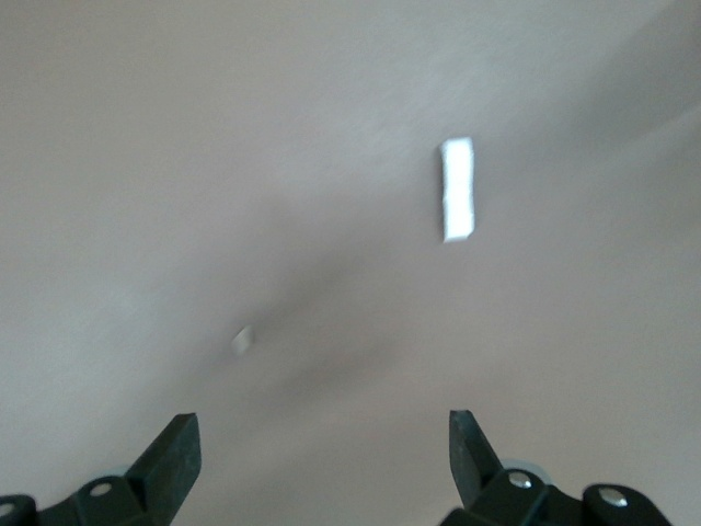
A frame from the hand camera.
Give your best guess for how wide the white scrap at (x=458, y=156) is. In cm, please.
roughly 2.3 cm
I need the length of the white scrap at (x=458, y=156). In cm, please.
roughly 7.8 cm
